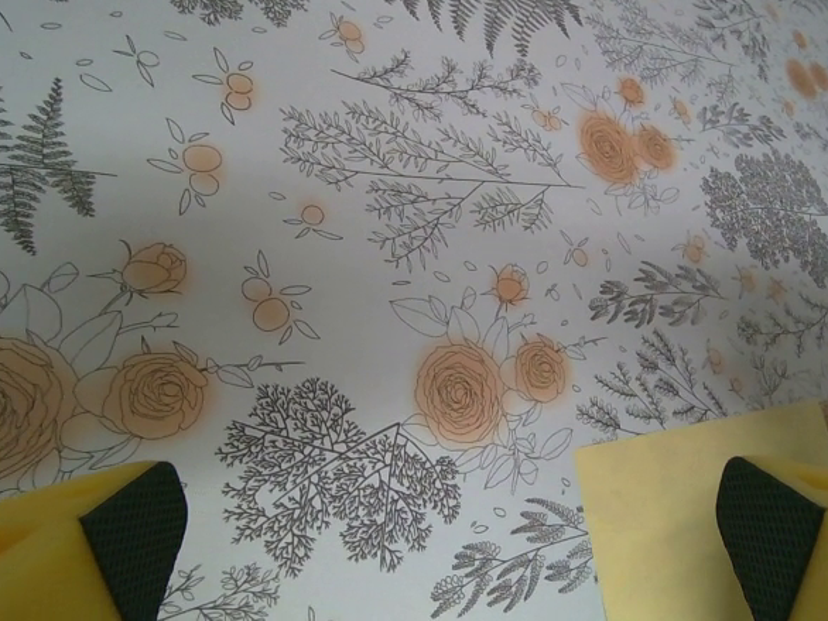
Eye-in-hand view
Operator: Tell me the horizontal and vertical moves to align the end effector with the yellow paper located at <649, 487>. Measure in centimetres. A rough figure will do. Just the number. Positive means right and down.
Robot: (9, 12)
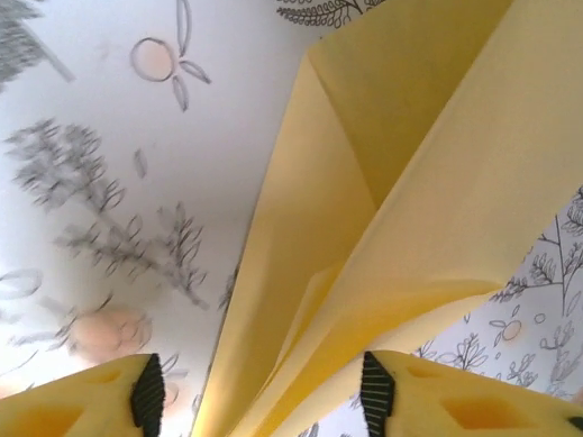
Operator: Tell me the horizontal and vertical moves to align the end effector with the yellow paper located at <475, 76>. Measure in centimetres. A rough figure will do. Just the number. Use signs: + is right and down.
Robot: (6, -5)
